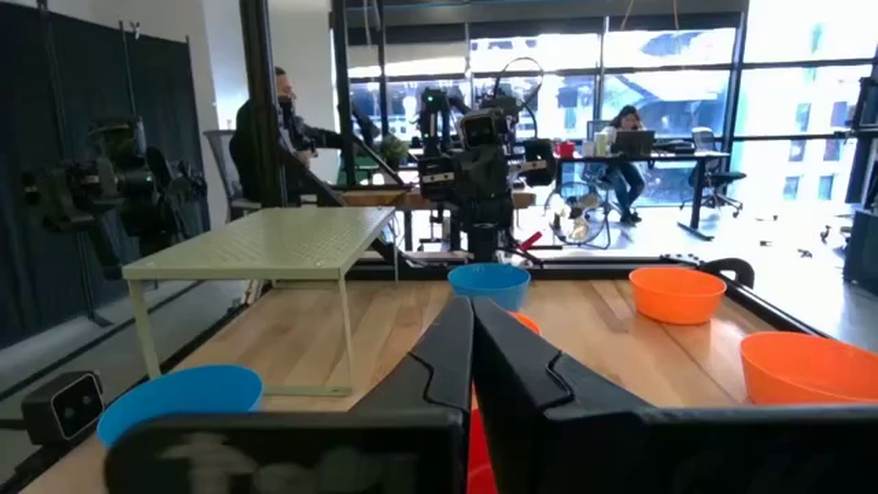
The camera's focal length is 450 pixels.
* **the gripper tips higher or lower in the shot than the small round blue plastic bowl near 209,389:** higher
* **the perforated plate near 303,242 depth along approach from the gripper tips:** 37.8 cm
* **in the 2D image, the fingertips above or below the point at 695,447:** above
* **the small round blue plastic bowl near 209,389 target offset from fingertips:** 21.8 cm to the left / 20.8 cm down / 23.6 cm forward
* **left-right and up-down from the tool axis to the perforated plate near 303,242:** 16.1 cm to the left / 11.8 cm down
